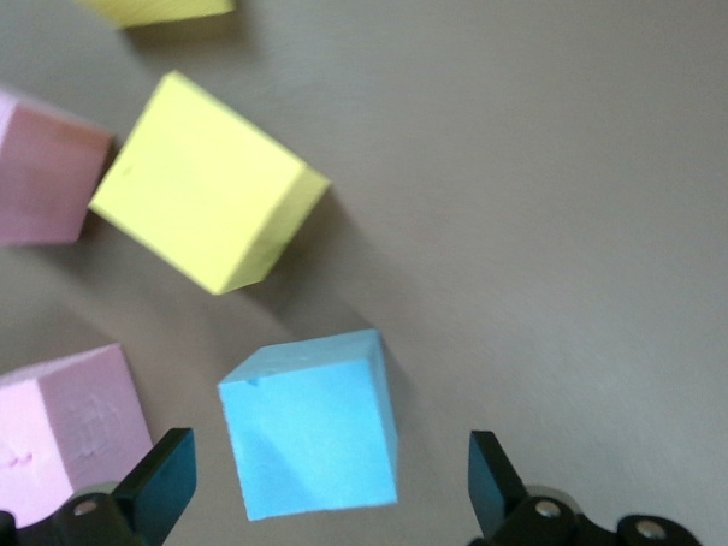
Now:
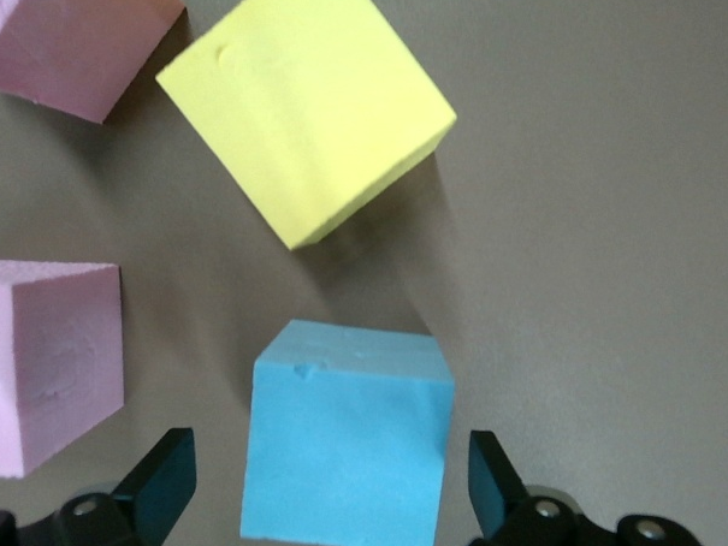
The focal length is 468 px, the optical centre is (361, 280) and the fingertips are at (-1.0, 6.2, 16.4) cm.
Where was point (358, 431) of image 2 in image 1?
[309, 415]
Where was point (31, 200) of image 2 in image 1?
[44, 314]
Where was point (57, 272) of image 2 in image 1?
[71, 361]
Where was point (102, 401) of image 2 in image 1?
[134, 450]
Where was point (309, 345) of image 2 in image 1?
[266, 362]
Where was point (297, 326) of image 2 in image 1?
[264, 350]
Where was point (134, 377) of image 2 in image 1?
[155, 426]
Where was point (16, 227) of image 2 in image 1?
[38, 338]
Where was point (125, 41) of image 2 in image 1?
[74, 178]
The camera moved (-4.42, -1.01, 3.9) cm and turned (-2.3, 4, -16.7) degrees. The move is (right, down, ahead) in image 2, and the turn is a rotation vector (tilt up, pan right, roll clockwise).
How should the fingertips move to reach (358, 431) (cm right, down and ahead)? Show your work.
In image 1: (309, 415)
Lens distortion: small
Without the rotation = (309, 415) rotated by (2.3, -4, 16.7) degrees = (243, 371)
Parallax in x = 243 - 358 = -115 px
Pixels from centre = 243 - 361 = -118 px
Depth = (focal length × move right - pixels from centre × move ahead) / parallax = (468 × (-4.42) - (-118) × 3.9) / (-115) = (-2068.56 - (-460.2)) / (-115) = -1608.36 / (-115) = 14.0 cm
Right of the camera = (x - centre x) × depth / focal length = (358 - 361) × 14.0 / 468 = -0.1 cm
Down from the camera = (y - centre y) × depth / focal length = (431 - 280) × 14.0 / 468 = 4.5 cm
Offset = (right, down, depth) - fingertips = (-0.1, 4.5, 14.0) - (-1.0, 6.2, 16.4) = (0.9, -1.7, -2.4) cm
Would the fingertips close on that exact spot? no
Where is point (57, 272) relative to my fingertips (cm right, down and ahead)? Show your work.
In image 1: (71, 361)
Lens distortion: small
Without the rotation = (71, 361) rotated by (2.3, -4, 16.7) degrees = (16, 250)
Parallax in x = 16 - 57 = -41 px
Pixels from centre = 16 - 361 = -345 px
Depth = (focal length × move right - pixels from centre × move ahead) / parallax = (468 × (-4.42) - (-345) × 3.9) / (-41) = (-2068.56 - (-1345.5)) / (-41) = -723.06 / (-41) = 17.6 cm
Right of the camera ≈ -11.6 cm
Down from the camera ≈ -0.3 cm
Offset = (right, down, depth) - fingertips = (-11.6, -0.3, 17.6) - (-1.0, 6.2, 16.4) = (-10.6, -6.5, 1.2) cm
Would the fingertips close on that exact spot? no
